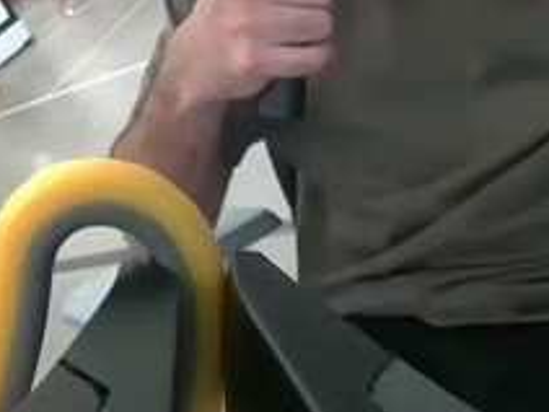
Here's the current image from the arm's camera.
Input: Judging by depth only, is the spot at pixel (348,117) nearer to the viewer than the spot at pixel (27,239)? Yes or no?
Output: no
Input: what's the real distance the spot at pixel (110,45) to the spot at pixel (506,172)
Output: approximately 4.590 m
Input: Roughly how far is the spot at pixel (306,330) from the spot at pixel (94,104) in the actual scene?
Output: approximately 4.362 m
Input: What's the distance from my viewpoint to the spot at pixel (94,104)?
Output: approximately 4.306 m
